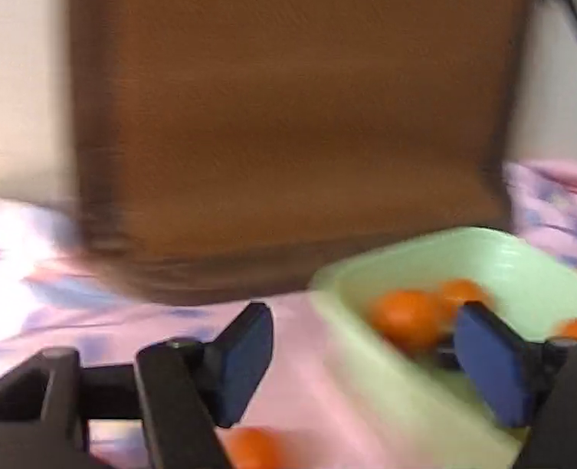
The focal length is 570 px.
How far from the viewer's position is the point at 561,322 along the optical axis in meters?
0.339

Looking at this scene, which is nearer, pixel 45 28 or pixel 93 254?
pixel 45 28

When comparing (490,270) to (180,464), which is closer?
(180,464)

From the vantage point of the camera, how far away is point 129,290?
1.130 feet

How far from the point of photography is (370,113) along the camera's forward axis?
425 millimetres

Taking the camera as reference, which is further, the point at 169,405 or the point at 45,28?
the point at 45,28

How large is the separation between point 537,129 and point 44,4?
1.549 feet

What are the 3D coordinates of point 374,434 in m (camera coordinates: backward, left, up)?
(-0.265, -0.039, -0.098)

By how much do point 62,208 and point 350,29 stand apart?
23.7cm

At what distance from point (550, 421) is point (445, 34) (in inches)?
15.49

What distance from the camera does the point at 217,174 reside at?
404 millimetres

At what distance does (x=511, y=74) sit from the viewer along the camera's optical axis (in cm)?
45.5

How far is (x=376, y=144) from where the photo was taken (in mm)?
441

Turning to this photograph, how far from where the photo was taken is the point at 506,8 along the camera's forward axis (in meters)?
0.418

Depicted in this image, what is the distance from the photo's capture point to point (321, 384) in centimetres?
29.4

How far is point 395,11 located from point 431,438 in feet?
0.957

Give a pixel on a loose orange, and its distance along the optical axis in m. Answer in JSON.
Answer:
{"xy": [251, 453], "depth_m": 0.224}

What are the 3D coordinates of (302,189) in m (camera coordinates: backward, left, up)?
(-0.434, -0.010, 0.034)

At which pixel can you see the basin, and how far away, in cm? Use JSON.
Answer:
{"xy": [498, 260], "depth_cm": 36.7}
